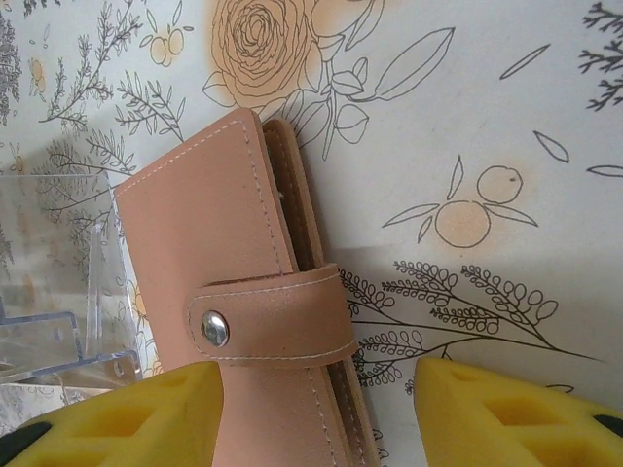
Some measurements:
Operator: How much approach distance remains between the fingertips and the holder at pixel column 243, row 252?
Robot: 0.6 inches.
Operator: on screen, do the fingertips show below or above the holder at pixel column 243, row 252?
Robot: Below.
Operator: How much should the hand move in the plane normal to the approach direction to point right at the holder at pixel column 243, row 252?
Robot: 0.7 inches left and 1.0 inches up.
